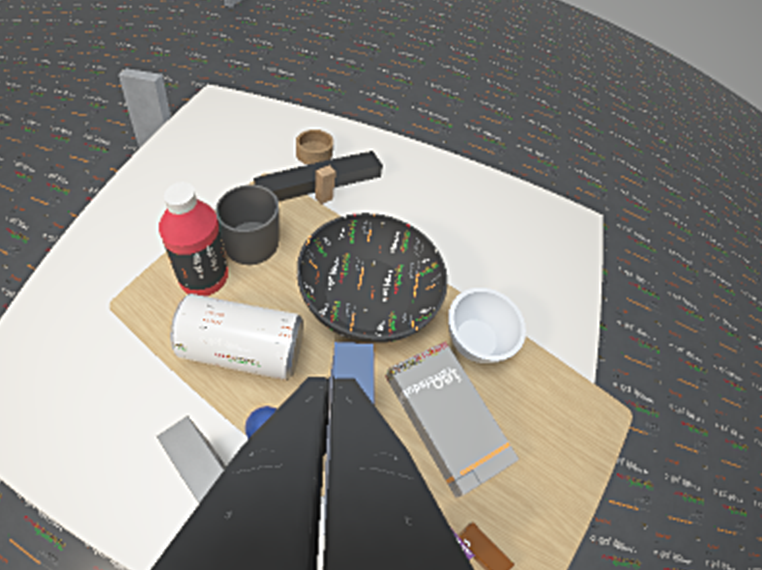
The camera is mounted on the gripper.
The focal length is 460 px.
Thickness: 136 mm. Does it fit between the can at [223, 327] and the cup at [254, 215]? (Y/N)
N
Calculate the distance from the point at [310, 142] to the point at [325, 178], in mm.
131 mm
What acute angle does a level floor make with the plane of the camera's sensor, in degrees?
34 deg
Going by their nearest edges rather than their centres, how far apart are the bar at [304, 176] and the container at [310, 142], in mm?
17 mm
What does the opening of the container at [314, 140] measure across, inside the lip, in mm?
45 mm
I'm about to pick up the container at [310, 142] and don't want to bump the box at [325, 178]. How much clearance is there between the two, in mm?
57 mm
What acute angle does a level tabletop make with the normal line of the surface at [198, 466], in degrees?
90 deg
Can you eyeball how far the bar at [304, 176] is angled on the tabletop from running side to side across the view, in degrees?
25 deg
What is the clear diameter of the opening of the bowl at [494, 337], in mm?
77 mm
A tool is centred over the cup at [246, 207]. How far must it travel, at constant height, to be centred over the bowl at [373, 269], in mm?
157 mm
